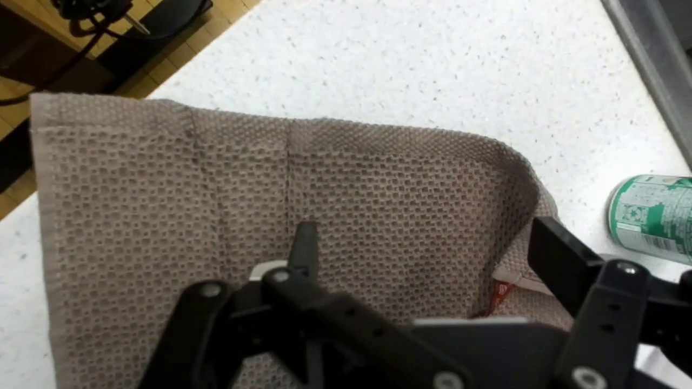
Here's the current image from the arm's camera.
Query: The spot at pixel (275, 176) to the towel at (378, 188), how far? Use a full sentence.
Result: The towel at (378, 188) lies at a distance from the spot at pixel (275, 176) of about 0.059 m.
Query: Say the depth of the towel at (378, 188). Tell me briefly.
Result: The depth of the towel at (378, 188) is 0.227 m.
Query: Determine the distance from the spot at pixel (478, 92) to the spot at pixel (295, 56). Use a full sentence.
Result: The spot at pixel (478, 92) and the spot at pixel (295, 56) sit about 0.114 m from each other.
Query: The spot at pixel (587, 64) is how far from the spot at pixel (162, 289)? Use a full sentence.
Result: The Euclidean distance from the spot at pixel (162, 289) to the spot at pixel (587, 64) measures 0.296 m.
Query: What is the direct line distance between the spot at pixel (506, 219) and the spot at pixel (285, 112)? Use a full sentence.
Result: The spot at pixel (506, 219) and the spot at pixel (285, 112) sit about 0.156 m from each other.
